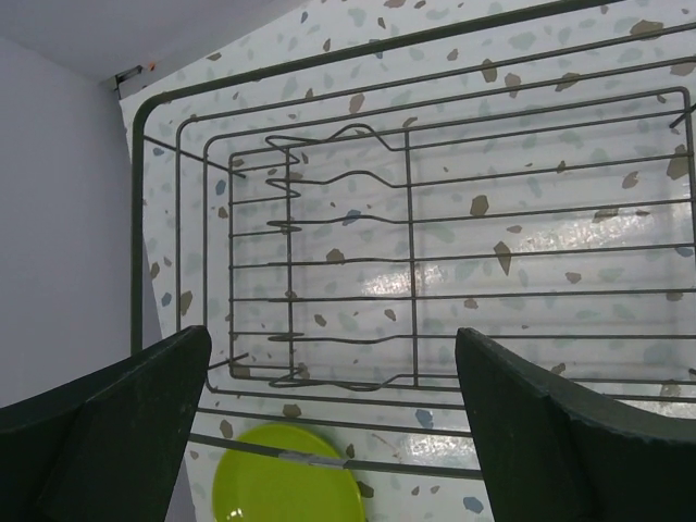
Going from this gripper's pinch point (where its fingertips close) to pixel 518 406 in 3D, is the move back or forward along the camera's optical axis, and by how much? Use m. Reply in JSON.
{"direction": "back", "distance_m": 0.055}

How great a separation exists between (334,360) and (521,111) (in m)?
0.26

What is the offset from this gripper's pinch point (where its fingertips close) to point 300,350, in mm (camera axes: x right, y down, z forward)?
(-42, 55, 244)

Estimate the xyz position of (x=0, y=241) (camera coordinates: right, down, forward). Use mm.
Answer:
(-298, -19, 352)

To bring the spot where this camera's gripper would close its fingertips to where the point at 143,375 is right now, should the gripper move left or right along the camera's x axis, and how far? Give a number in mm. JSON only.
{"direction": "left", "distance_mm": 42}

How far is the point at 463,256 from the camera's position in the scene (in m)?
0.34

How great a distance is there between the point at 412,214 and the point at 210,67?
0.27 m

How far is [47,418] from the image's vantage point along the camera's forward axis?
0.233ft

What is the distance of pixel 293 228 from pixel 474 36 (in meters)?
0.23

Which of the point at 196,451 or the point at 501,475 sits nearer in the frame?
the point at 501,475

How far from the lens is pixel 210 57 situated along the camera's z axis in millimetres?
442

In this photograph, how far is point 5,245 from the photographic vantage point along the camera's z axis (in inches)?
14.00

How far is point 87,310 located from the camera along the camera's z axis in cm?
40.8

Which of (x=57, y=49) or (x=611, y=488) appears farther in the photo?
(x=57, y=49)

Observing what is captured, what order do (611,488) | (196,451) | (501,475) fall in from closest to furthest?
(611,488) < (501,475) < (196,451)

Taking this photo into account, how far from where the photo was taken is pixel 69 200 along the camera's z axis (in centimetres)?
42.1

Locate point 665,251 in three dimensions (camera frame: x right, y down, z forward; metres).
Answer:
(0.223, -0.009, 0.301)

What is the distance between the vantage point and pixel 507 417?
0.10 meters

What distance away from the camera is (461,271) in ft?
1.14

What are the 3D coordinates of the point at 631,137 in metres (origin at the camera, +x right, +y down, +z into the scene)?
(0.205, -0.094, 0.311)

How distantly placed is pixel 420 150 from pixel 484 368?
0.910 feet

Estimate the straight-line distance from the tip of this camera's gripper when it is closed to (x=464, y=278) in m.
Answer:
0.22

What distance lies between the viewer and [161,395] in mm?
109

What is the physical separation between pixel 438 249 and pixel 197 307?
0.25 meters

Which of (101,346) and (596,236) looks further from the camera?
(101,346)

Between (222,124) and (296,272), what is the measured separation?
6.86 inches

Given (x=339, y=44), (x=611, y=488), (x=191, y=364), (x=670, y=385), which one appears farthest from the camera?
(x=339, y=44)
